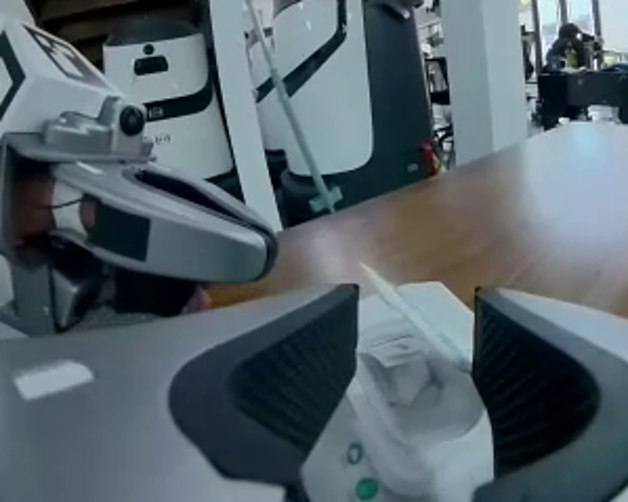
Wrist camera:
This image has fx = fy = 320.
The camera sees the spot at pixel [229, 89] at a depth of 35 inches.
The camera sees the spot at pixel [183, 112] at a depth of 59 inches.
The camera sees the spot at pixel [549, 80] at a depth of 42 inches.
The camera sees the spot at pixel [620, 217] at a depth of 10 inches.
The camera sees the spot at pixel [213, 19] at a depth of 31 inches.
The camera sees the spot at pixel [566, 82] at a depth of 38 inches.
